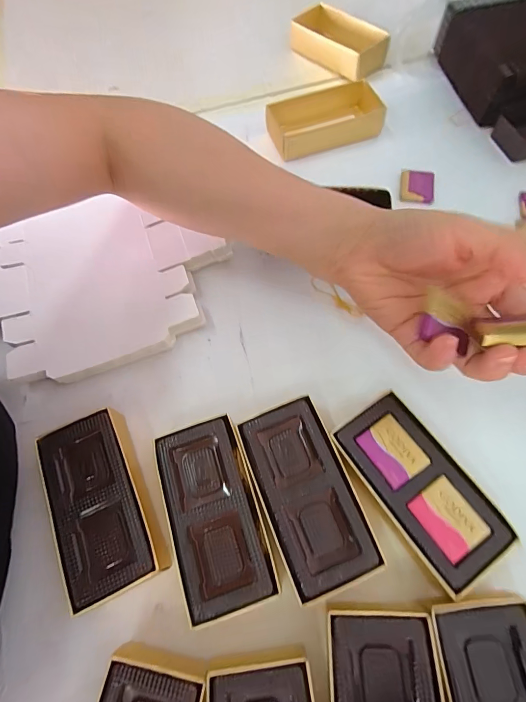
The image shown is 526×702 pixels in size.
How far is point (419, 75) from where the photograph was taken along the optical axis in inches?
18.17

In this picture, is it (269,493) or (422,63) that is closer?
(269,493)

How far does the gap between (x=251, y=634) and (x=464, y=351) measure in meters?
0.218

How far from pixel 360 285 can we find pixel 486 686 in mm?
233

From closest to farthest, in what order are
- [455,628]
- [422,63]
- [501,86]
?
[455,628] < [501,86] < [422,63]

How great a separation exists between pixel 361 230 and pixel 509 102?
0.979ft

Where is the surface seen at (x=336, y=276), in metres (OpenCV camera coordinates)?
(0.049, -0.050, 0.248)

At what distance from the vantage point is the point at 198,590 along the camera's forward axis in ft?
0.719

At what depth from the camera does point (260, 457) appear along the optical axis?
0.825 feet

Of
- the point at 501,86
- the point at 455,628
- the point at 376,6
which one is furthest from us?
the point at 376,6

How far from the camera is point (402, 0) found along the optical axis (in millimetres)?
503

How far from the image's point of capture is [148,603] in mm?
243

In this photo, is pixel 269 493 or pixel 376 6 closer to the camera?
pixel 269 493

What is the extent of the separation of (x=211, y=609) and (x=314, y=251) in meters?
0.228

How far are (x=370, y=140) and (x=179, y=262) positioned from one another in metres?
0.261

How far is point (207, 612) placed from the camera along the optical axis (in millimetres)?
213

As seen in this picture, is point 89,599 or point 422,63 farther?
point 422,63

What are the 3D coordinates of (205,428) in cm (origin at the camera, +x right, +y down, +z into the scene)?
(-3.9, 5.3, 25.4)

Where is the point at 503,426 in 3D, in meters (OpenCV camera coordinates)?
(0.183, 0.057, 0.282)

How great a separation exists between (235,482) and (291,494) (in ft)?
0.124

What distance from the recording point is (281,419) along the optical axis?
0.845 ft

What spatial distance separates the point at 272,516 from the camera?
0.780 feet

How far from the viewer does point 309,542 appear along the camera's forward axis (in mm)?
229
